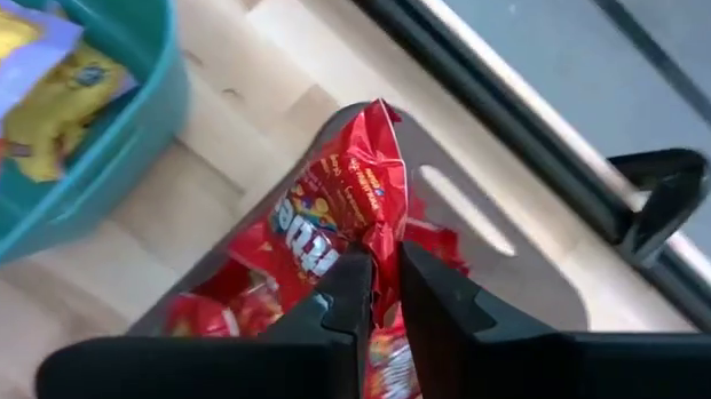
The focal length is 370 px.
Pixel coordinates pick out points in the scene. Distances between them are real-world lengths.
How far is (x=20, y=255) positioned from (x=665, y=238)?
31.2 cm

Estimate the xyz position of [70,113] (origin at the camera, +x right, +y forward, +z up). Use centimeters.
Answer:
(-13.6, 17.5, 4.1)

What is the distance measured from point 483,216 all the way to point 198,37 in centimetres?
18.2

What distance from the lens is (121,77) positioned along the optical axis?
17.6 cm

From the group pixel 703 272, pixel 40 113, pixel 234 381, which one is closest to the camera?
pixel 234 381

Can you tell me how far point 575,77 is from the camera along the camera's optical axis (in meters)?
1.053

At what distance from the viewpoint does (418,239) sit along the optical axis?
0.180 metres

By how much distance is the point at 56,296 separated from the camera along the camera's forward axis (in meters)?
0.190

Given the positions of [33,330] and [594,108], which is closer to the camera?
[33,330]

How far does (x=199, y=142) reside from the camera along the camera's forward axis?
0.207 metres

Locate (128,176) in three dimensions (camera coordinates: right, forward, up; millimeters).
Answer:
(-107, 176, 11)

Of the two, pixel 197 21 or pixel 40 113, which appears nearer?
pixel 40 113

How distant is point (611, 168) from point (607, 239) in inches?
1.83

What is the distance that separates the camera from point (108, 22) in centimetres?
19.4

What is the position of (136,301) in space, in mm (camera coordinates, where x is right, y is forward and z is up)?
(-116, 196, -54)

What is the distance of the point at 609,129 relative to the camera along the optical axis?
1060 mm

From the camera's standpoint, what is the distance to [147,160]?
0.186 metres

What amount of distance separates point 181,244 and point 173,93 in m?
0.086

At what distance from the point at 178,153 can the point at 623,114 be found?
4.120ft

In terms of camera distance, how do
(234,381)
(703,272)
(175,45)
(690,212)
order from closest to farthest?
(234,381)
(175,45)
(690,212)
(703,272)

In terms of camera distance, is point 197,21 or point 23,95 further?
point 197,21

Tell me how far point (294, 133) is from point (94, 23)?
0.387 ft

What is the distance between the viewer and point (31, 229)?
122 mm
